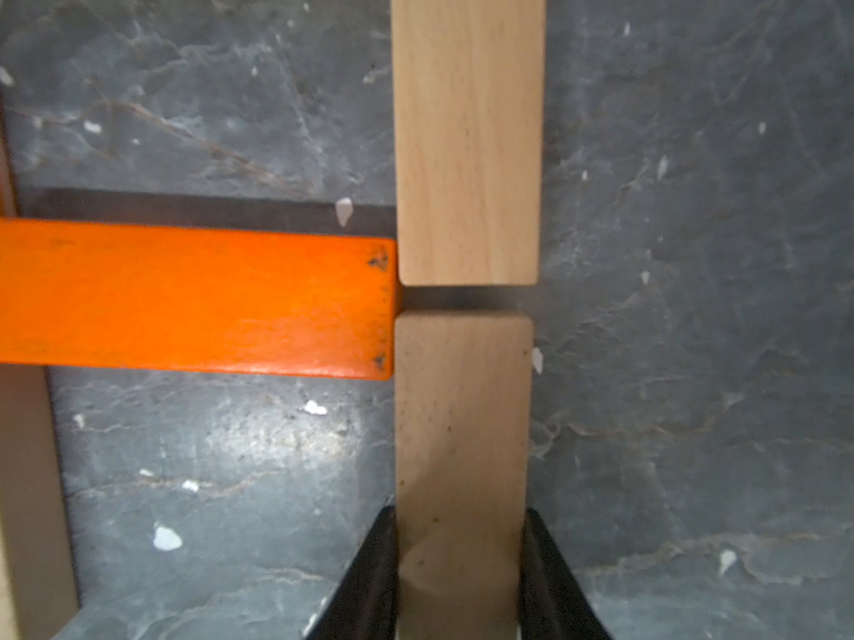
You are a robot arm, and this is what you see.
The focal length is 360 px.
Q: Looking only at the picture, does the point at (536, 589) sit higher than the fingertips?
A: no
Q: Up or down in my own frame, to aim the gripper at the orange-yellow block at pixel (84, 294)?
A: up
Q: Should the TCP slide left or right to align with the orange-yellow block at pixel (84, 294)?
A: left
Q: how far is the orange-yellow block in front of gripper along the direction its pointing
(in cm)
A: approx. 0.5 cm
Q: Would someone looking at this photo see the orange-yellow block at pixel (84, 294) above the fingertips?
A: yes
